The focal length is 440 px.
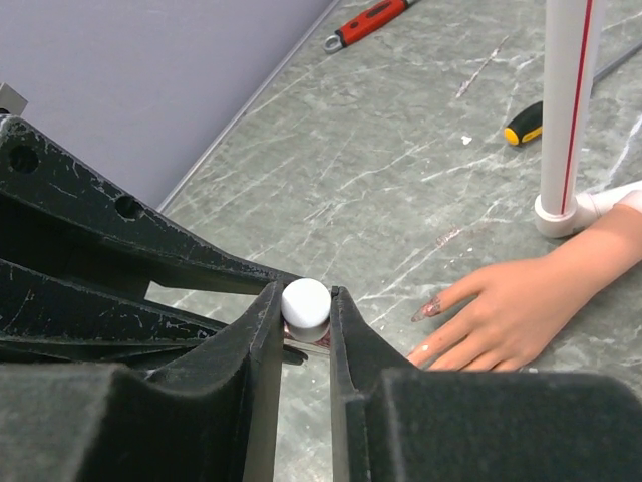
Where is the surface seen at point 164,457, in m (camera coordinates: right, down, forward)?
(-0.013, 0.017, 0.035)

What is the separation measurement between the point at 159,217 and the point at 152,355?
47mm

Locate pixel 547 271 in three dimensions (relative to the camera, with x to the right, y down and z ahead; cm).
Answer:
(18.7, 2.5, 35.7)

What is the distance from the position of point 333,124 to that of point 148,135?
0.908 ft

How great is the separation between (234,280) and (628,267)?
0.332m

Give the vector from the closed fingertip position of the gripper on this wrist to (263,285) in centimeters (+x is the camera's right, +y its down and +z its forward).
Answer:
(-1.8, -0.1, 1.7)

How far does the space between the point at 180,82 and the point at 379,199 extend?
35.5 centimetres

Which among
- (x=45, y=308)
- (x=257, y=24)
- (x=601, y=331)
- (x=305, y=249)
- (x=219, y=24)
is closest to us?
(x=45, y=308)

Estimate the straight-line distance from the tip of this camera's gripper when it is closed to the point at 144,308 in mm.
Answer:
54

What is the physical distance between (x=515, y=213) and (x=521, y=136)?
81 mm

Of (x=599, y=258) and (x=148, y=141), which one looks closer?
(x=599, y=258)

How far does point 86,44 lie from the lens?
0.534 meters

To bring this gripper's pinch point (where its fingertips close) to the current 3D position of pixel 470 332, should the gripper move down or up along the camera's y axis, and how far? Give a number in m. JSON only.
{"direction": "down", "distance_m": 0.062}

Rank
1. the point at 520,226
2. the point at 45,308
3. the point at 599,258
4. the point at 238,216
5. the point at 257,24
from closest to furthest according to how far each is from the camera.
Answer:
1. the point at 45,308
2. the point at 599,258
3. the point at 520,226
4. the point at 238,216
5. the point at 257,24

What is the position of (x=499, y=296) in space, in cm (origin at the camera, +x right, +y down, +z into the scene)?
(15.1, 4.7, 36.7)

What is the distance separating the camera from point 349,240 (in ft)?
1.654

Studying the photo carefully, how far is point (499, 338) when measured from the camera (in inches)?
14.31

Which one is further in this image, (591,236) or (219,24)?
(219,24)

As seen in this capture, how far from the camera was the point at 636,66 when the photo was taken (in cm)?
45.0

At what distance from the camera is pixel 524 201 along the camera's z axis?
0.440 m

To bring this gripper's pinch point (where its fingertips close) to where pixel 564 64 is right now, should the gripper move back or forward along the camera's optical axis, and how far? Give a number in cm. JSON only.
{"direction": "forward", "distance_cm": 7.8}

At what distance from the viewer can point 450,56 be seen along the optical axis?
1.823 ft

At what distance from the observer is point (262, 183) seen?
1.957ft

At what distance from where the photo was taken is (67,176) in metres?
0.129

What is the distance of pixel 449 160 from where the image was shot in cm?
49.4

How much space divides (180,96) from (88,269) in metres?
0.560

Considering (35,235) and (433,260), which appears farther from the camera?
(433,260)
